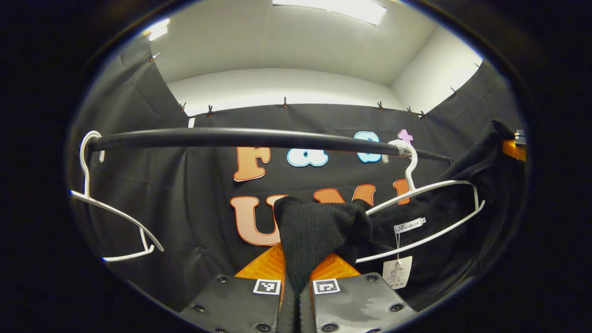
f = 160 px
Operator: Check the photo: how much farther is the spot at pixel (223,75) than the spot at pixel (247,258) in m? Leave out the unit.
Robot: 0.941
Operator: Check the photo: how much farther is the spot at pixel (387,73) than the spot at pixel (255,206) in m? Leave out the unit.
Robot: 0.980
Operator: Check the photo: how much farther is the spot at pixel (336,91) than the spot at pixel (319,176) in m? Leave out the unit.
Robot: 0.881
